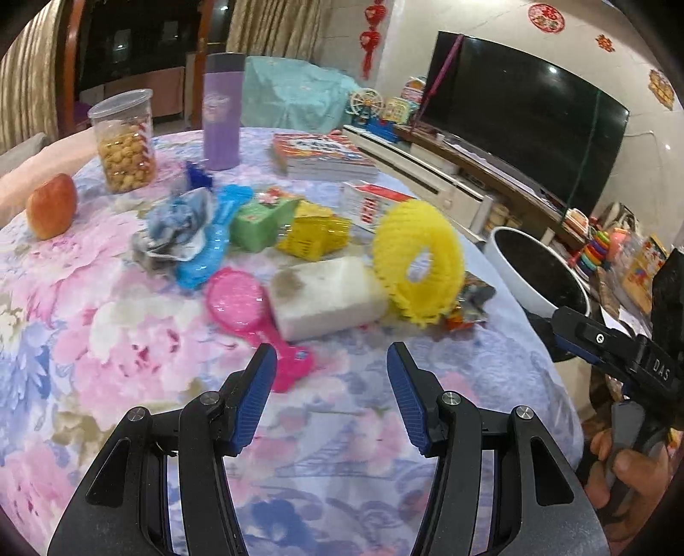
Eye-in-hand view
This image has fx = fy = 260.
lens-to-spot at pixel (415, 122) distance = 53.6 inches
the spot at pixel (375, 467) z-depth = 4.9 inches
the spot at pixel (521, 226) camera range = 43.5 inches
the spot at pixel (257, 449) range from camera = 4.9 inches
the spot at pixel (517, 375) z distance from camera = 7.3 inches
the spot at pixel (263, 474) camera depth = 4.5 inches
